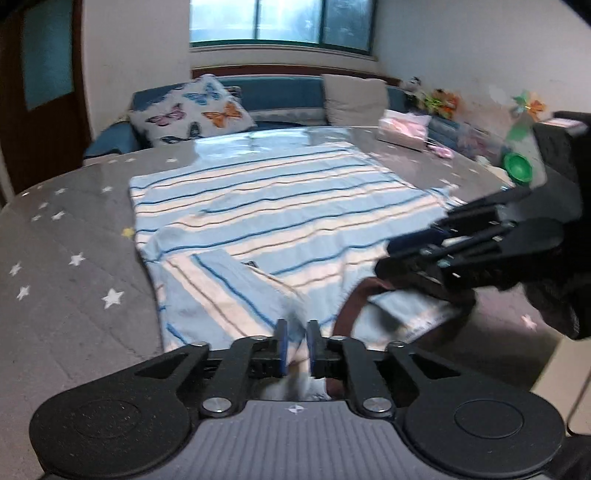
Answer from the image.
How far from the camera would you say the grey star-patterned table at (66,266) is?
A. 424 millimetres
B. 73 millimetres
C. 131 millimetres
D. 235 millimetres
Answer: D.
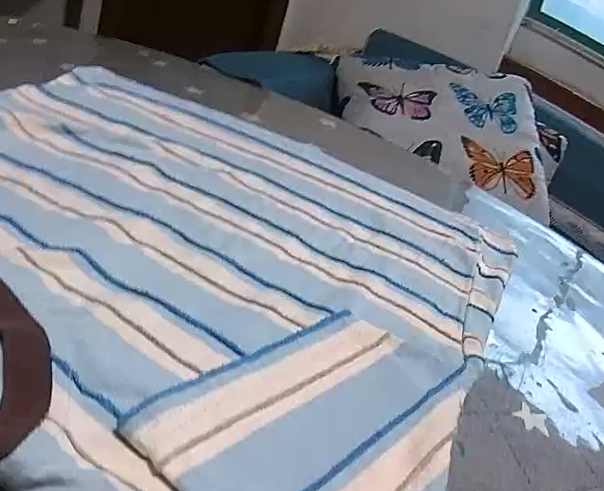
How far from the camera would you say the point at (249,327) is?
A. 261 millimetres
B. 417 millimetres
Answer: A.
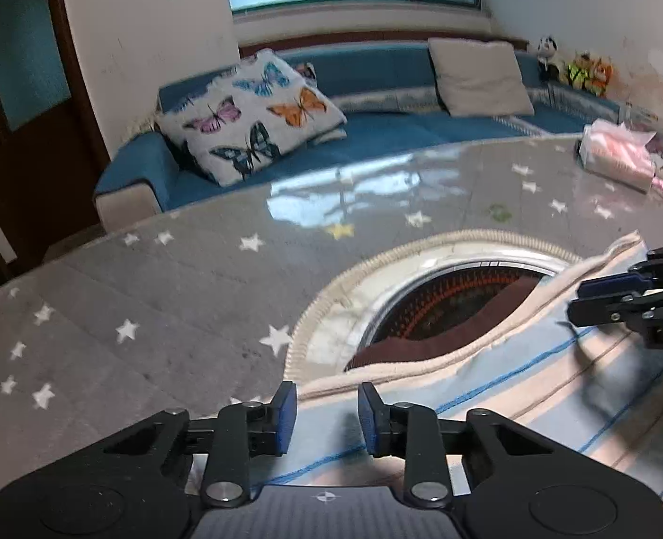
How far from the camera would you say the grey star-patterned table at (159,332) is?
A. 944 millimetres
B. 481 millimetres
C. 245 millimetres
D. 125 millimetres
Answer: C.
